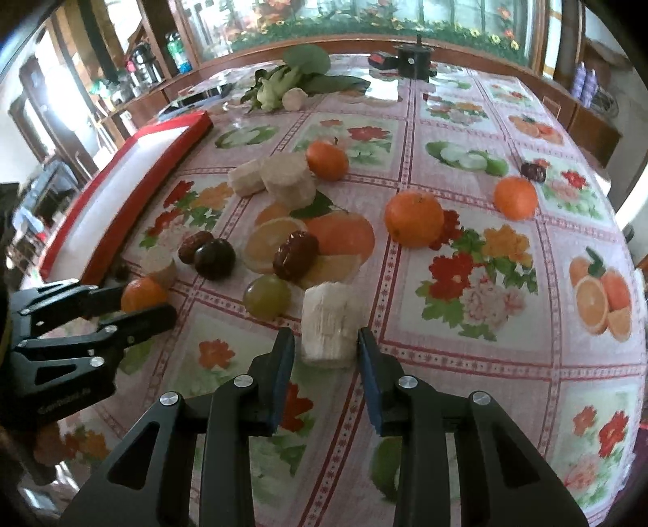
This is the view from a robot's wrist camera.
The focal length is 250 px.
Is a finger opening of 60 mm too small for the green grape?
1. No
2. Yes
1
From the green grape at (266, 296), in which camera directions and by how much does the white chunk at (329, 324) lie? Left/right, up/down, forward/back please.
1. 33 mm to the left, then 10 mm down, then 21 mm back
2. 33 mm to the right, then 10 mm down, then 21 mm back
2
